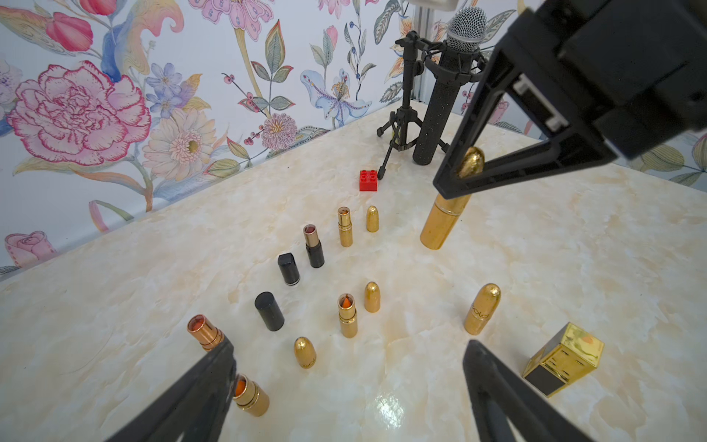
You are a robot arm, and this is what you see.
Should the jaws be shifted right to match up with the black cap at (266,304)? no
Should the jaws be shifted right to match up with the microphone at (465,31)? yes
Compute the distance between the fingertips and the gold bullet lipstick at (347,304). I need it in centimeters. 15.2 centimetres
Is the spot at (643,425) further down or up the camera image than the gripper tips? down
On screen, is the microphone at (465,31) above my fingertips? yes
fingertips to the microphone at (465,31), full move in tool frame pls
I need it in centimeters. 15.3 centimetres to the right, 14.3 centimetres up, 33.4 centimetres forward
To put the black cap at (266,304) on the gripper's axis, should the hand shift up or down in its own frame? down
